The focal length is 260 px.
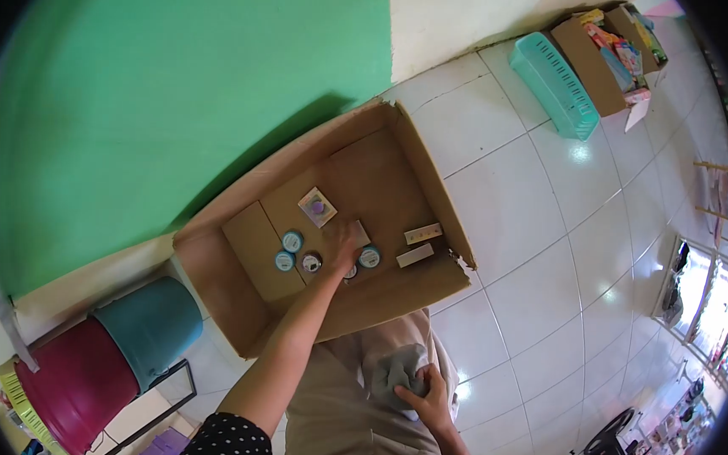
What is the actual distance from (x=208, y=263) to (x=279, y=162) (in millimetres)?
298

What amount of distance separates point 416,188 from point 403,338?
33.7 centimetres

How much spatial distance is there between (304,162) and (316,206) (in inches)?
4.55

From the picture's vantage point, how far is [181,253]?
0.497 m

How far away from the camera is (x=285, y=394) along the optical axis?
0.707 feet

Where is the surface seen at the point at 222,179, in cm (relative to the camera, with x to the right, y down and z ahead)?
(-29.5, -10.4, 48.4)

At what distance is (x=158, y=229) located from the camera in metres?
0.451

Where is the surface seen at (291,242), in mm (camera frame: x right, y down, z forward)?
(-183, 38, 637)

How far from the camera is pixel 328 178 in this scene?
626 mm

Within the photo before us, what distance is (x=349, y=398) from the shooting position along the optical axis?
414 mm

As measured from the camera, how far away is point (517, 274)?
61.4 centimetres

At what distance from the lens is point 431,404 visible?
298mm

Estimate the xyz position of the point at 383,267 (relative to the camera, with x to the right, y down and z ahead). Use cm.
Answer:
(4.7, 9.6, 62.5)

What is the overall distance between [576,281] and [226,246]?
104.3 cm

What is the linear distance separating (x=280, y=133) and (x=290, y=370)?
0.429 meters

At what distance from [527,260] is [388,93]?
0.560 metres

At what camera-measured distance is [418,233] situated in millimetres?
551

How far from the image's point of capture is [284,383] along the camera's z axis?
221mm
